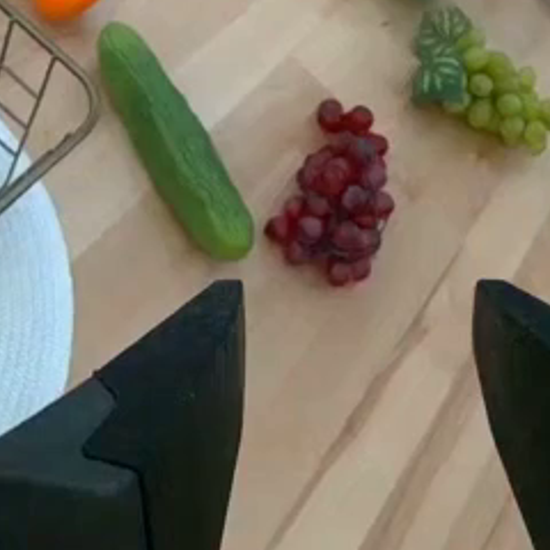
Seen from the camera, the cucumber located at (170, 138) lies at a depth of 44.8 cm.
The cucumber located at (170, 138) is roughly 4.2 cm across.
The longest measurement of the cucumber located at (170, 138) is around 16.4 cm.
